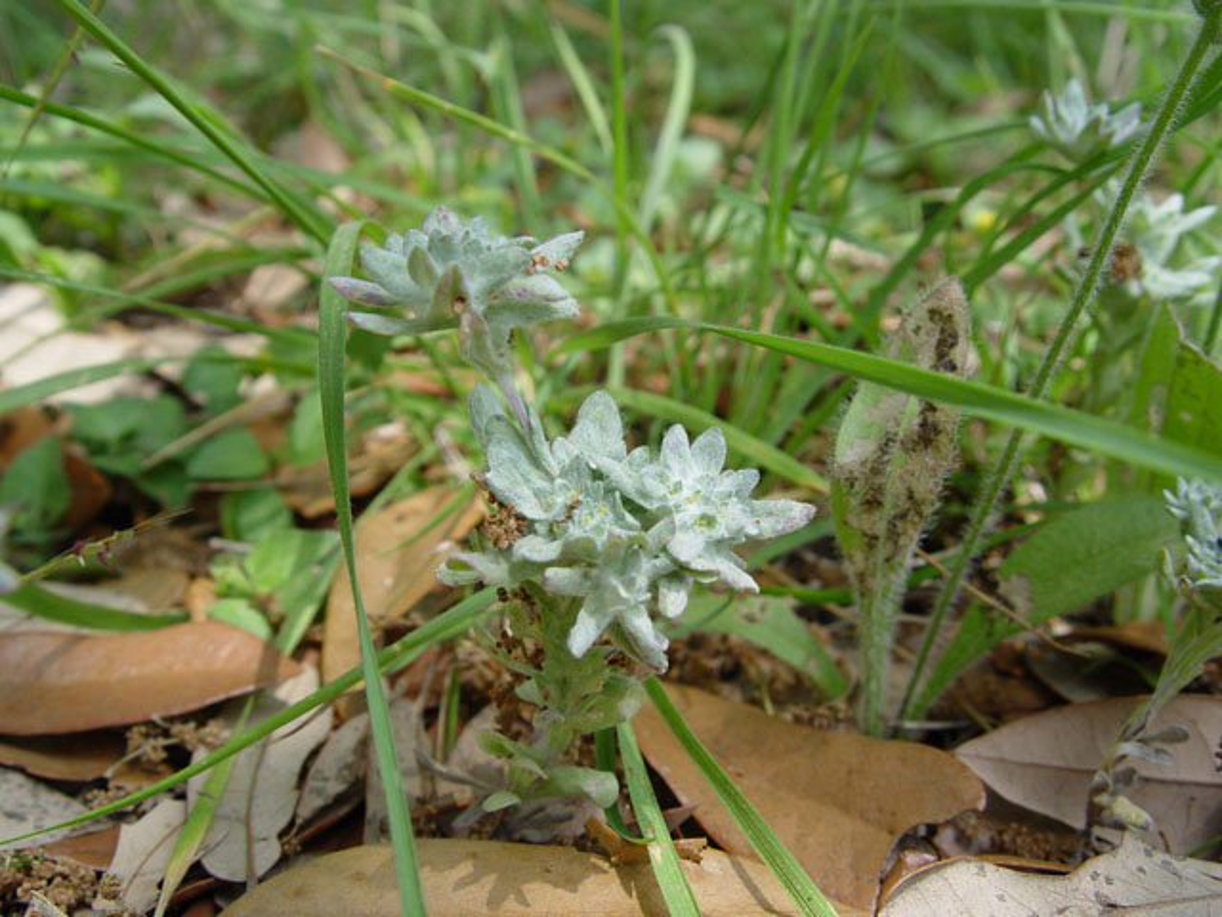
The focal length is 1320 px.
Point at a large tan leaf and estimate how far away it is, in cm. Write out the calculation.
Pixel: (808, 788)
Edges: (636, 734), (980, 807)
Span in the image = √((980 - 636)² + (807 - 734)²) = 352 px
Actual span ≈ 4.7 cm
Depth = focal length · actual span / span in the image = 1320 · 4.7 / 352 = 17.6 cm
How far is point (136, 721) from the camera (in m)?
0.187
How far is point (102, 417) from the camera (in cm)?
23.7
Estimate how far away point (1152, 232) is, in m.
0.204
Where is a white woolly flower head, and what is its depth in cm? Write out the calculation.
Pixel: (619, 520)
Edges: (489, 490), (802, 524)
Span in the image = √((802 - 489)² + (524 - 490)²) = 315 px
Actual span ≈ 3.6 cm
Depth = focal length · actual span / span in the image = 1320 · 3.6 / 315 = 15.1 cm
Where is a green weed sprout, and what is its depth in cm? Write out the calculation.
Pixel: (566, 503)
Edges: (445, 211), (617, 789)
Span in the image = √((617 - 445)² + (789 - 211)²) = 603 px
Actual span ≈ 6.9 cm
Depth = focal length · actual span / span in the image = 1320 · 6.9 / 603 = 15.1 cm
